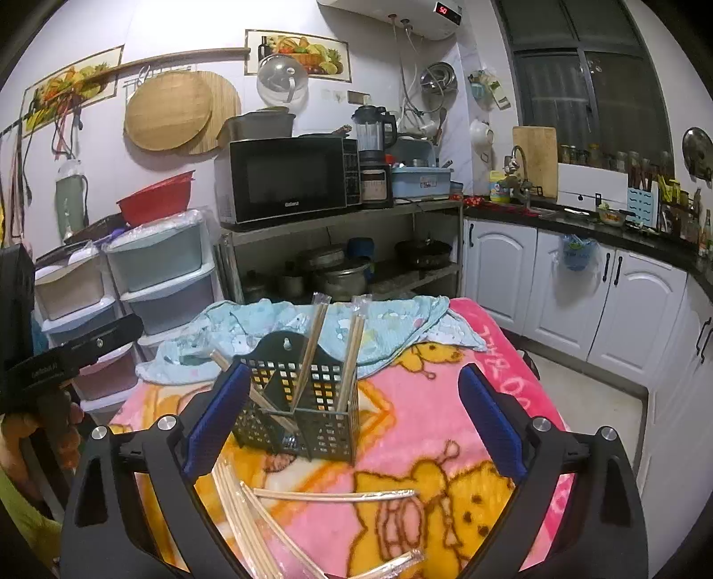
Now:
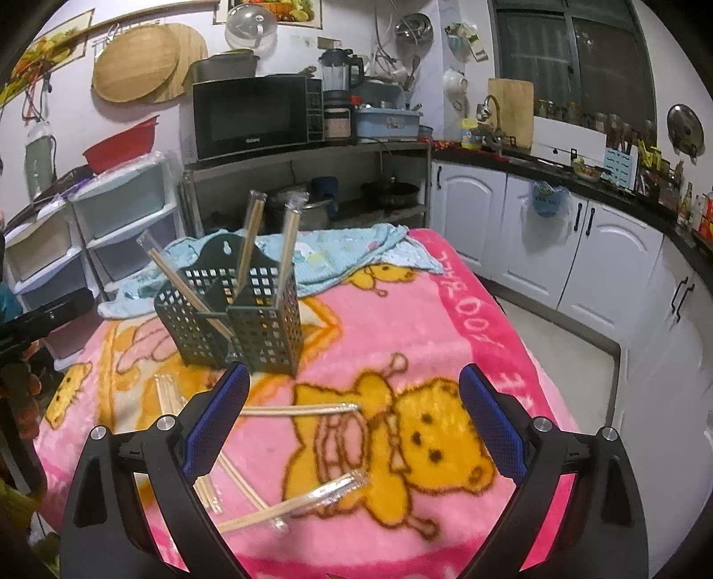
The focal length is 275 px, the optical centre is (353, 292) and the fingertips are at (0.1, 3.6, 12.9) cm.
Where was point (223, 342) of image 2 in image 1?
[283, 431]
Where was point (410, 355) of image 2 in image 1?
[461, 441]
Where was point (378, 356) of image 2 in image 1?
[432, 443]
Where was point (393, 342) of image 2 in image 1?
[445, 429]
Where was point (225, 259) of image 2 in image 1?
[285, 354]
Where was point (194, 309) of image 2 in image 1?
[257, 405]
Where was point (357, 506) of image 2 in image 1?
[415, 577]
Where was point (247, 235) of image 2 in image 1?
[310, 336]
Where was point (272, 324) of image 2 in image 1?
[339, 424]
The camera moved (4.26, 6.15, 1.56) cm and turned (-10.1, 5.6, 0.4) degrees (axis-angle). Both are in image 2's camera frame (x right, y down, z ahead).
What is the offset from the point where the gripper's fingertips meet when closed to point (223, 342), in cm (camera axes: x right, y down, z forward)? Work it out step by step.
In image 1: (283, 431)
Lens distortion: too large to triangulate
Depth by eye ≈ 30.7 cm
Right of the camera ≈ -16.0 cm
Down from the camera ≈ 6.1 cm
Offset = (right, down, depth) − fingertips = (-16.0, 6.1, 30.7) − (0.1, 3.6, 12.9) = (-16.1, 2.5, 17.8) cm
Would closing now pinch that exact spot? no
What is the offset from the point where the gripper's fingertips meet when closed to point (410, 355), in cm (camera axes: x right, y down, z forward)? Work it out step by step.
In image 1: (461, 441)
Lens distortion: too large to triangulate
Depth by eye ≈ 33.2 cm
Right of the camera ≈ 7.0 cm
Down from the camera ≈ 7.8 cm
Offset = (right, down, depth) − fingertips = (7.0, 7.8, 33.2) − (0.1, 3.6, 12.9) = (6.9, 4.2, 20.3) cm
Would closing now pinch that exact spot? no
